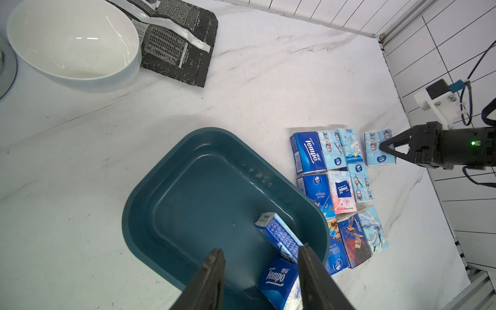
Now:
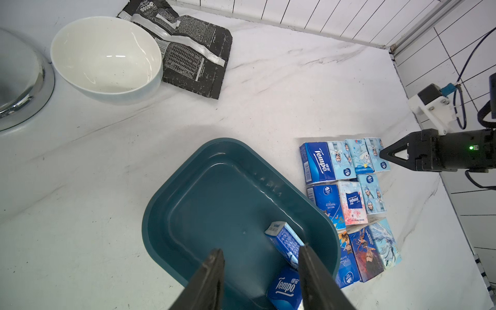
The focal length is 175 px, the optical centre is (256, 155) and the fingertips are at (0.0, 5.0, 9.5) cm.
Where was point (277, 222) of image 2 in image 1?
[267, 213]
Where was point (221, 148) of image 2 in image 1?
[207, 139]
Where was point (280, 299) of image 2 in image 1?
[270, 289]
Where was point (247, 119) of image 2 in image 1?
[235, 109]
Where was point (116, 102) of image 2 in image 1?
[89, 90]
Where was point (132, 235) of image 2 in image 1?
[113, 231]
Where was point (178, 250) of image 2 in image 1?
[164, 245]
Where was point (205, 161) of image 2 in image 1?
[190, 153]
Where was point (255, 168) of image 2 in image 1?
[244, 159]
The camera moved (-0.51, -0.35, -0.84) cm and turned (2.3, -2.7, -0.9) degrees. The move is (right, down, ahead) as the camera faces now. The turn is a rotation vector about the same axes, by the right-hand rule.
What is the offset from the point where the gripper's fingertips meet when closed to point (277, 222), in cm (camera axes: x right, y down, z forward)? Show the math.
In image 1: (267, 213)
Lens distortion: small
Corrected for the turn = (267, 213) rotated by (-2.3, 2.7, 0.9) degrees = (275, 221)
Disparity in x = 275 - 277 = -2 px, too small to triangulate
Depth: about 27.1 cm
Right of the camera: about 3.2 cm
Down from the camera: about 9.8 cm
From the fingertips = (right, down, depth) - fingertips = (3.2, 9.8, 27.1) - (0.0, 5.0, 9.5) = (3.2, 4.8, 17.6) cm
Between the fingers? no
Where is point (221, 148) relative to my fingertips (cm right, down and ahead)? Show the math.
In image 1: (207, 139)
Lens distortion: small
Corrected for the turn = (207, 139) rotated by (-2.3, 2.7, 0.9) degrees = (216, 146)
Disparity in x = 216 - 221 = -5 px, too small to triangulate
Depth: about 26.1 cm
Right of the camera = (x - centre x) * depth / focal length = (221 - 256) * 26.1 / 175 = -5.2 cm
Down from the camera = (y - centre y) * depth / focal length = (148 - 155) * 26.1 / 175 = -1.0 cm
From the fingertips = (right, down, depth) - fingertips = (-5.2, -1.0, 26.1) - (0.0, 5.0, 9.5) = (-5.2, -6.0, 16.6) cm
Between the fingers? no
